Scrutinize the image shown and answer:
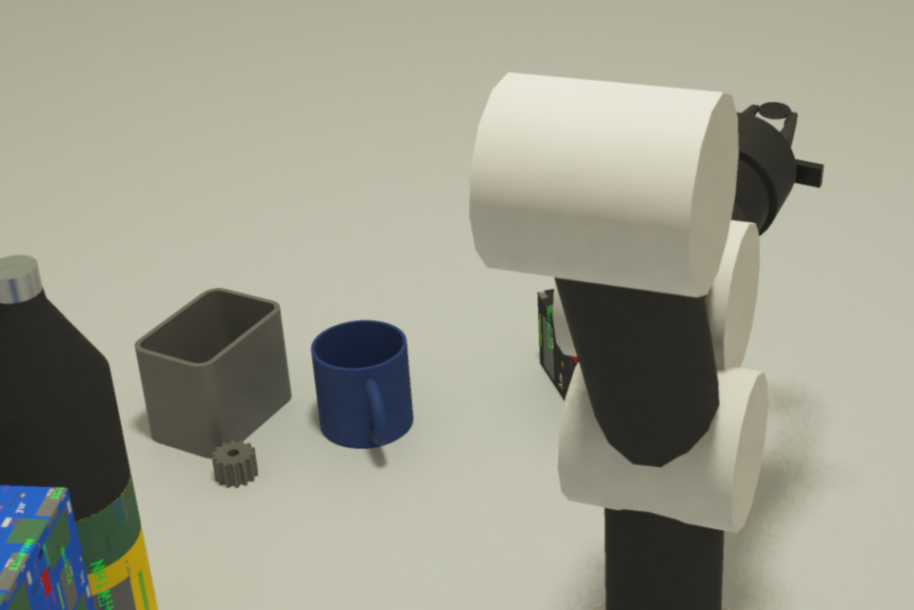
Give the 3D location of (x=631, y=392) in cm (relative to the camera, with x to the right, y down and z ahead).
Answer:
(9.1, 4.5, 81.4)

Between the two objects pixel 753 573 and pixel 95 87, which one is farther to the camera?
pixel 95 87

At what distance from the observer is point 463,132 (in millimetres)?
1814

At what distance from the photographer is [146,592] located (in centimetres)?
102.2

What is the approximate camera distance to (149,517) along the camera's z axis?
47.68 inches

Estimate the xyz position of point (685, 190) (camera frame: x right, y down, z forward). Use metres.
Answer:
(0.098, -0.049, 0.668)

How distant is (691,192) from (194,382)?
0.658m

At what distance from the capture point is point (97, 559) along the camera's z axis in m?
0.974

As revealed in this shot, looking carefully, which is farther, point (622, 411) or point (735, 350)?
point (735, 350)

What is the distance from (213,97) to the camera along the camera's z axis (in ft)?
6.396

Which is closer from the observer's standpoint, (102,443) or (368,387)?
(102,443)

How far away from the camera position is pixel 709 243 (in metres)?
0.714

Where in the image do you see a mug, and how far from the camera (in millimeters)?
[363,393], 1247 millimeters

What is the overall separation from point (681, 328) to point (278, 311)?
1.907 feet

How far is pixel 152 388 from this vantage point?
1.268 m

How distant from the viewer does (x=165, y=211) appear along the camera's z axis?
1.678 metres

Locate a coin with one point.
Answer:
[774,111]

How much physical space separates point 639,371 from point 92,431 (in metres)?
0.345

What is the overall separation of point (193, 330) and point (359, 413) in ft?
0.568
